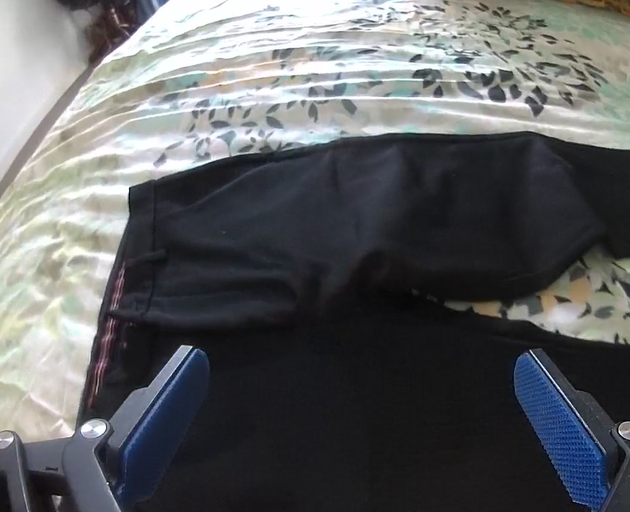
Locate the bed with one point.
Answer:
[304,45]

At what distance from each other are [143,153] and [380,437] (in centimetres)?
43.7

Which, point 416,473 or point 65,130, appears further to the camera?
point 65,130

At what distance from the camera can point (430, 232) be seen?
0.28 meters

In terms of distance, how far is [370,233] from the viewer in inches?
10.77

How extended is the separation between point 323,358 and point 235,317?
71 millimetres

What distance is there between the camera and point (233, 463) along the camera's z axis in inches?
8.43

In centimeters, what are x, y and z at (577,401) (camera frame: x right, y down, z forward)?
(6.3, 3.7, 7.0)

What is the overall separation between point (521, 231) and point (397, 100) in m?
0.23

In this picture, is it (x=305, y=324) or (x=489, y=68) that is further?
(x=489, y=68)

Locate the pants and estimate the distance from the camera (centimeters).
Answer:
(364, 232), 28.0 centimeters

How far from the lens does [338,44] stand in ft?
1.76

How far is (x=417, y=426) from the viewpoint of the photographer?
0.21 m

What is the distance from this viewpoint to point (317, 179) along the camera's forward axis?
13.89 inches

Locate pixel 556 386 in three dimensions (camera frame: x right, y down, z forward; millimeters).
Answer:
(62, 35, 78)

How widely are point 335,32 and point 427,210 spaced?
452mm

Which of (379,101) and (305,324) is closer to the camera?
(305,324)

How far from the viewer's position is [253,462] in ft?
0.70

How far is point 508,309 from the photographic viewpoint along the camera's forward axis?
26.1 cm
